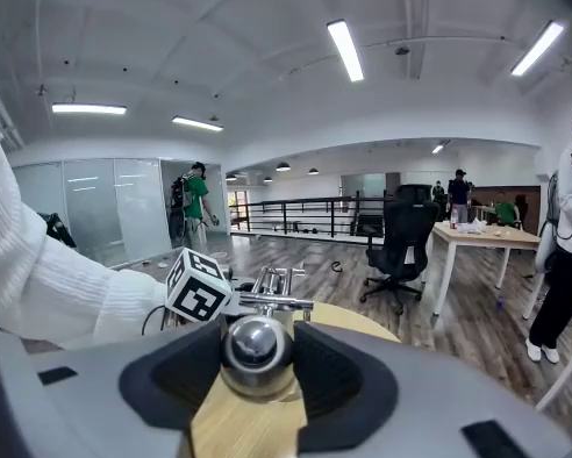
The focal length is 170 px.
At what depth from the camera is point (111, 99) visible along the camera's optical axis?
2.09m

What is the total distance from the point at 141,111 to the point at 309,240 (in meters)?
5.26

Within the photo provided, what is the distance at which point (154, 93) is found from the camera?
2.61m

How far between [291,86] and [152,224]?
4.63 m

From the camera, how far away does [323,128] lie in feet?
12.22

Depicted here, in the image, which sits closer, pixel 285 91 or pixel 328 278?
pixel 328 278

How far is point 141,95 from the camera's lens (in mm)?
2491

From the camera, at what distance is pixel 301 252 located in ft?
11.30

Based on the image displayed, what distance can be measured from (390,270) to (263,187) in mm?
5058

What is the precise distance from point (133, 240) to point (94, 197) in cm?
130.5

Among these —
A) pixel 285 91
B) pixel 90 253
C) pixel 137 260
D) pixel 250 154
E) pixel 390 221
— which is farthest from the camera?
pixel 250 154

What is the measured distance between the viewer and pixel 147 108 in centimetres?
291.7

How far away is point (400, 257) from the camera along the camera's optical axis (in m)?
1.48

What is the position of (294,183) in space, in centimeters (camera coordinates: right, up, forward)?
(30.5, 150.5, 576.6)

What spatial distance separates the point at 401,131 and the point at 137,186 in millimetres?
5768

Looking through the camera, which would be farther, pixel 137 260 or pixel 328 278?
pixel 137 260

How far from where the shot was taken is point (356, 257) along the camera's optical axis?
3.04m

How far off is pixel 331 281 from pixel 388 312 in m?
0.81

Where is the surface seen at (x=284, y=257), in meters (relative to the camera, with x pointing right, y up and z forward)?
(-0.025, -0.523, 3.231)

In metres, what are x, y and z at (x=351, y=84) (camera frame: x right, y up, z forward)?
(1.496, 3.034, 3.144)

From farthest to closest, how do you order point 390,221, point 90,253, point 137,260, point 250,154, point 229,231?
point 229,231 > point 250,154 > point 137,260 > point 90,253 > point 390,221

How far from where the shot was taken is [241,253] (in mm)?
3554

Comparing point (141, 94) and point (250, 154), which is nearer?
point (141, 94)
